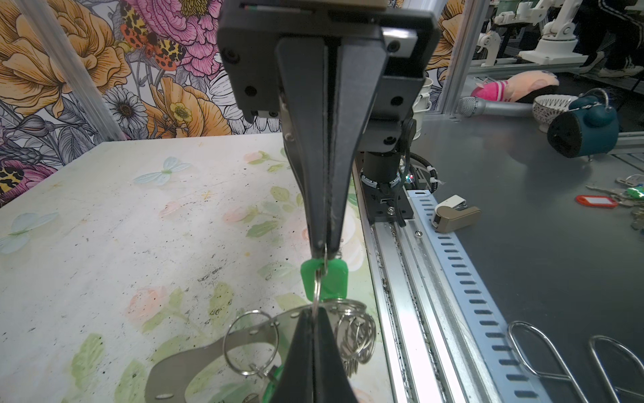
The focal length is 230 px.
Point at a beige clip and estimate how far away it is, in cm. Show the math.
Location: (450, 219)
Edge pixels: (433, 218), (477, 220)
Apparent span = sqrt((477 - 433)**2 + (220 - 218)**2) = 44 px
Actual span ~ 6.6 cm
Depth = focal length * actual span / apparent span = 230 * 6.6 / 44 = 34.5 cm
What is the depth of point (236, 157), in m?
0.553
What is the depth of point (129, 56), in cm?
61.6
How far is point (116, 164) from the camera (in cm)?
56.7
